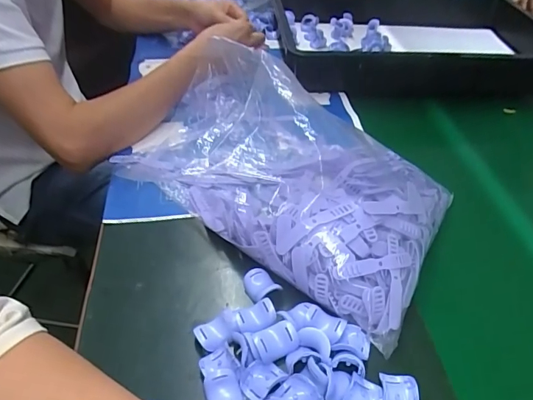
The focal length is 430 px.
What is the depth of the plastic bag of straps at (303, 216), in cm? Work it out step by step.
Endpoints: (117, 156), (396, 345)
Physical size: about 40.0 cm
Size in the image = sqrt((396 - 117)^2 + (345 - 156)^2) = 337 px
Distance from the camera = focal length * physical size / size in the image = 430 * 40.0 / 337 = 51.0 cm
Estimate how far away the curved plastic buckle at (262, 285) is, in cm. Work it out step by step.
Endpoints: (245, 290), (270, 276)
Physical size: about 3.0 cm
Size in the image = sqrt((270 - 245)^2 + (290 - 276)^2) = 29 px
Distance from the camera = focal length * physical size / size in the image = 430 * 3.0 / 29 = 44.5 cm
